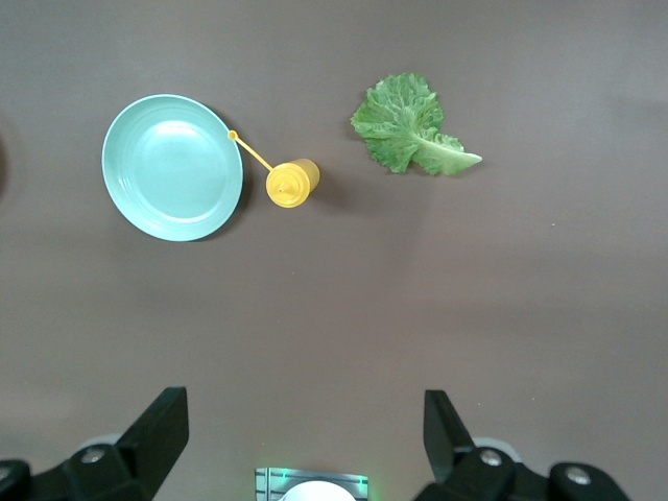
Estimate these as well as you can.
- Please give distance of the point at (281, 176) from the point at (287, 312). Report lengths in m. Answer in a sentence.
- Measured in 3D, the distance from the point at (281, 176) to the point at (287, 312) is 0.265 metres.
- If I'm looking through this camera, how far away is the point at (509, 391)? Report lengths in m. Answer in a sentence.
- The camera is separated from the point at (509, 391) by 0.634 metres.
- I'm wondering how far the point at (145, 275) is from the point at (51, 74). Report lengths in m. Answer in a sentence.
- The straight-line distance between the point at (51, 74) and the point at (145, 275) is 0.306 metres.
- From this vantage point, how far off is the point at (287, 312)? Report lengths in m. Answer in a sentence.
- The photo places the point at (287, 312) at a depth of 0.623 metres.
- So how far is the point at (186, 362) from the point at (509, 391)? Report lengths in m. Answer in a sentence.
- The Euclidean distance from the point at (186, 362) to the point at (509, 391) measures 0.521 metres.
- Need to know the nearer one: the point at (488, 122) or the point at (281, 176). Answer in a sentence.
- Out of the point at (488, 122) and the point at (281, 176), closest to the camera is the point at (281, 176).
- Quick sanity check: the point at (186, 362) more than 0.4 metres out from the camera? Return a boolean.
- true
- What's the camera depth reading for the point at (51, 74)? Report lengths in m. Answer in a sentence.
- The depth of the point at (51, 74) is 0.555 metres.
